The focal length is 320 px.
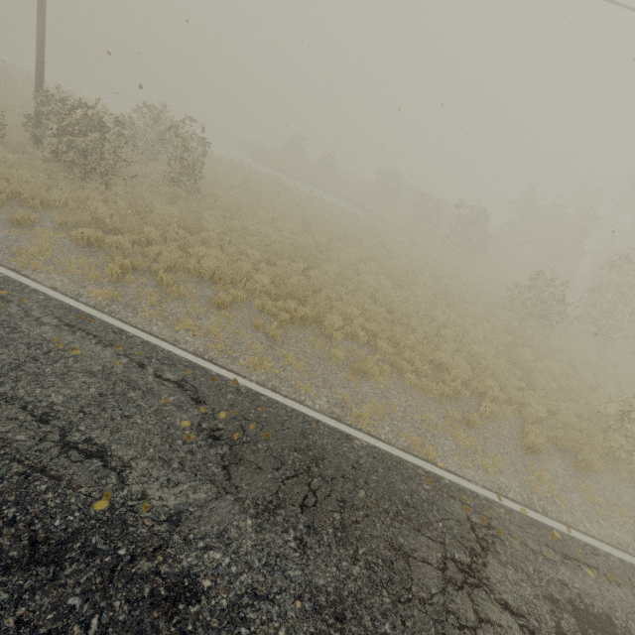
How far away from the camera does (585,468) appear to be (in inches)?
301

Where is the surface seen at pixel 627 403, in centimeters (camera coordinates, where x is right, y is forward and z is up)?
(882, 903, -244)

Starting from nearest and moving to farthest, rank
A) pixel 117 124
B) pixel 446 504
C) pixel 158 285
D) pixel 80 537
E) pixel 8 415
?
pixel 80 537 → pixel 8 415 → pixel 446 504 → pixel 158 285 → pixel 117 124

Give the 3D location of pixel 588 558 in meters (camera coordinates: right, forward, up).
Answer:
(4.83, 5.66, -4.29)

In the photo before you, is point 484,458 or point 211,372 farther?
point 484,458

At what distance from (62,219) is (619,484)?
54.2ft

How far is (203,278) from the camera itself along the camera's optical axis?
948 centimetres

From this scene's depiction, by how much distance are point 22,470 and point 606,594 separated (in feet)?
29.0

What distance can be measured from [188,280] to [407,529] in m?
7.90

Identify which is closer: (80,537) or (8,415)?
(80,537)

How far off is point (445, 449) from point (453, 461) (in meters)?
0.30

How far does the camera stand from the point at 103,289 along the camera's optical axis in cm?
729

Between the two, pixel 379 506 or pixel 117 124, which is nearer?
pixel 379 506

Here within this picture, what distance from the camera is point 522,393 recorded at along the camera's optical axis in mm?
9414

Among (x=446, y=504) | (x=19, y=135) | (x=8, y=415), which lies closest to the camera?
(x=8, y=415)

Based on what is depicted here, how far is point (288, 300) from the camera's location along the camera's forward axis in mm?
9484

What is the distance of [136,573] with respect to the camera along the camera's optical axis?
3.49m

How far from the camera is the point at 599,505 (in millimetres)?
7082

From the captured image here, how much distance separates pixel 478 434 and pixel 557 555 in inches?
102

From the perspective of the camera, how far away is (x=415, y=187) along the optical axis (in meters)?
32.6

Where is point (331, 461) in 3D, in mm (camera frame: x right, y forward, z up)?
(250, 5520, -2510)

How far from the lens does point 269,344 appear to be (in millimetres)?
7914
